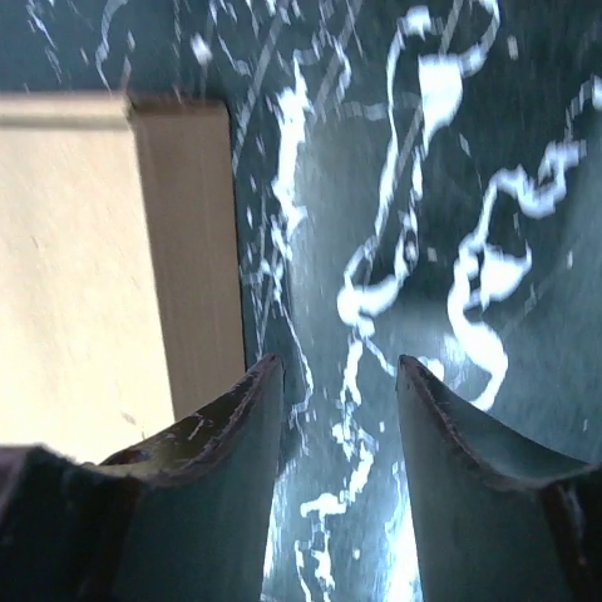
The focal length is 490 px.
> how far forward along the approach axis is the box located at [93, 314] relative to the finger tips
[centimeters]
1.2
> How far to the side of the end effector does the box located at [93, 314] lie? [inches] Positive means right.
-3.0
